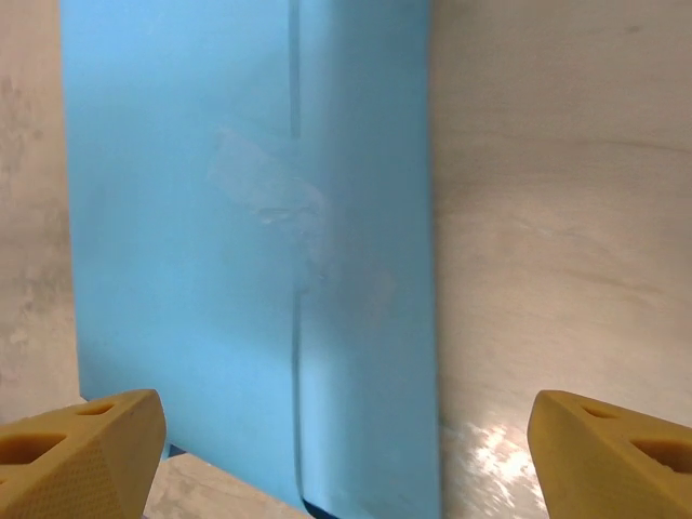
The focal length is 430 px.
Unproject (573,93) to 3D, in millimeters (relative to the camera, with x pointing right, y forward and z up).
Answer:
(77, 142, 55)

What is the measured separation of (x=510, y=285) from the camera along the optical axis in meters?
0.158

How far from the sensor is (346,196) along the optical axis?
124 mm

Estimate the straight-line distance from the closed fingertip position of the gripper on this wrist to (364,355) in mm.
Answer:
33

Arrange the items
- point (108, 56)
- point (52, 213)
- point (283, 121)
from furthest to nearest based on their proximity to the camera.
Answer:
point (52, 213)
point (108, 56)
point (283, 121)

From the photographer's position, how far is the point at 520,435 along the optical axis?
0.525ft

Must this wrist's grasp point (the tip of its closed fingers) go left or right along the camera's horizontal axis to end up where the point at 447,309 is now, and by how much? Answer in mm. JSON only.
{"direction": "right", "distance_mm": 41}

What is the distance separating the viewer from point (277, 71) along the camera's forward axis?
118 mm

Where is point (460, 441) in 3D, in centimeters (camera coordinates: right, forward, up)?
(4.8, 17.4, -7.6)

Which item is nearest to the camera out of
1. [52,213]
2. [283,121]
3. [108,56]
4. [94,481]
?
[94,481]

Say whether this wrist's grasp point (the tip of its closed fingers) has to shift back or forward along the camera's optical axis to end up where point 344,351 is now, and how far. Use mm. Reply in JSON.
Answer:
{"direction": "forward", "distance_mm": 28}

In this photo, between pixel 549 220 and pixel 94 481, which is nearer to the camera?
pixel 94 481

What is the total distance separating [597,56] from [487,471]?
15.6 centimetres

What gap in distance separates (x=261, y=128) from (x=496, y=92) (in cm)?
9.0

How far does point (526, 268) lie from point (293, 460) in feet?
0.337

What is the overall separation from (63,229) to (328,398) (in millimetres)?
338

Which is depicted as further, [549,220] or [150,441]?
[549,220]

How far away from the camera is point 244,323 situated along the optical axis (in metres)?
0.133

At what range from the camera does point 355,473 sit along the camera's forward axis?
0.410ft

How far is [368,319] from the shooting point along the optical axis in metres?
0.126

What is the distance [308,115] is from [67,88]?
0.467 ft

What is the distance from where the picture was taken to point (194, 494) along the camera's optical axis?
28.1 cm

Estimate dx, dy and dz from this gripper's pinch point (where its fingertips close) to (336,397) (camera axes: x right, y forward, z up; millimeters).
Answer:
(-3, 28, -6)

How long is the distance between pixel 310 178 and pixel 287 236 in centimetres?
1.8

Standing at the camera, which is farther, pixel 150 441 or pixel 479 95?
pixel 479 95

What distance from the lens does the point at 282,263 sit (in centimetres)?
12.4

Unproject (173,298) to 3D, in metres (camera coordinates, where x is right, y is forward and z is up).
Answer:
(-0.062, 0.156, -0.015)
